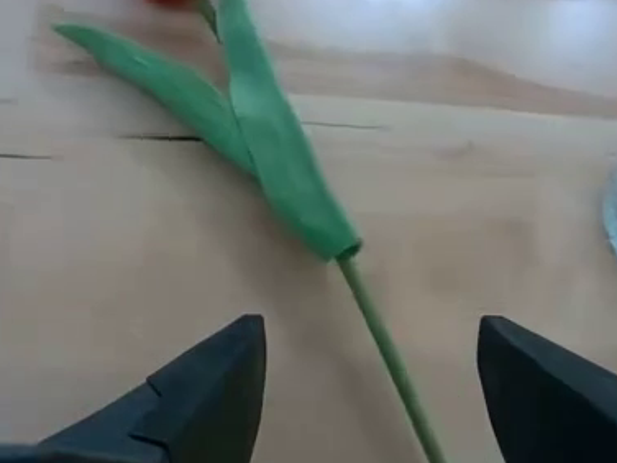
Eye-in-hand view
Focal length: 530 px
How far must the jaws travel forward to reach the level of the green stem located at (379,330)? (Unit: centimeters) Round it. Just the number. 4
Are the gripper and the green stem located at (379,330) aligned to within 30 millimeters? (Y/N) Y
